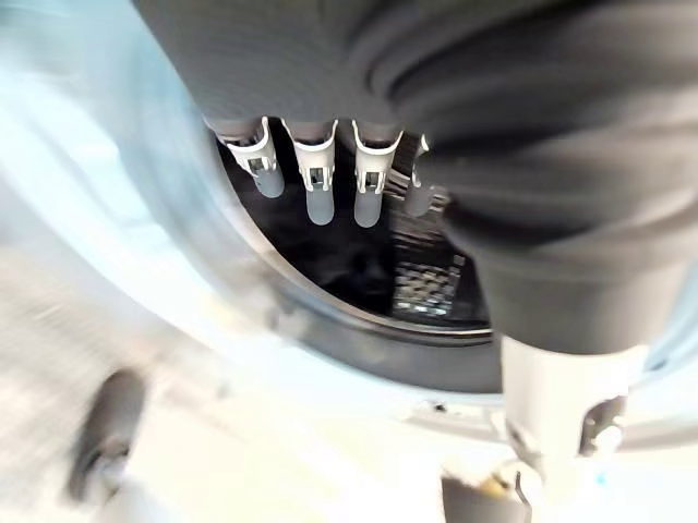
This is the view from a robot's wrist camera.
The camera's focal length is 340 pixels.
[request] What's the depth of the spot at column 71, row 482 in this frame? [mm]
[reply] 399 mm
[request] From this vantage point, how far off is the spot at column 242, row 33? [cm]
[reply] 7 cm
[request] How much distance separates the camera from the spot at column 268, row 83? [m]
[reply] 0.08 m
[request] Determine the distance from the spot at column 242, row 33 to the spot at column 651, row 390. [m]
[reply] 0.27 m
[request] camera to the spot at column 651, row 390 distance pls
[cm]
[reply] 21 cm
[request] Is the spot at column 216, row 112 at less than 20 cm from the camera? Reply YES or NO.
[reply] YES
